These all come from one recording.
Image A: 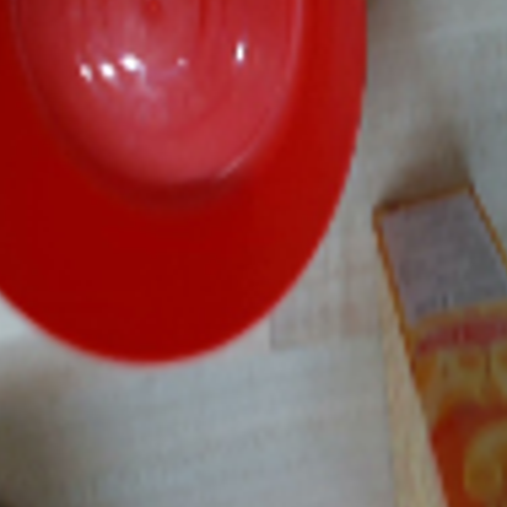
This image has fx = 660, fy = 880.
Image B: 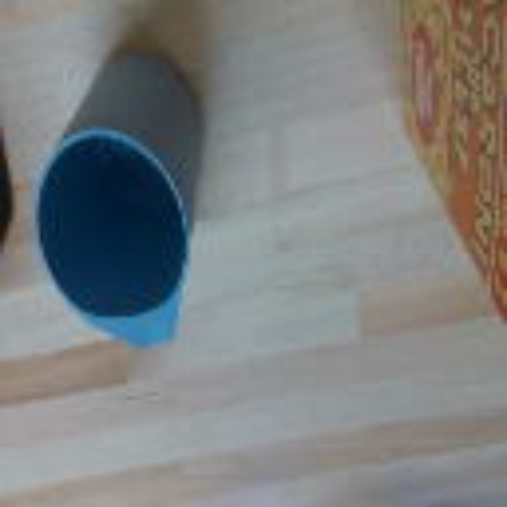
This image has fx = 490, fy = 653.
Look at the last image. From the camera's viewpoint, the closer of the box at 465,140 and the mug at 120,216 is the box.
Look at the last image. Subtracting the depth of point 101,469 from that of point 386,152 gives -4 inches.
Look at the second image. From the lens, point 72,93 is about 12 inches away.
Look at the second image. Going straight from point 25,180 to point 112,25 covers 4 inches.
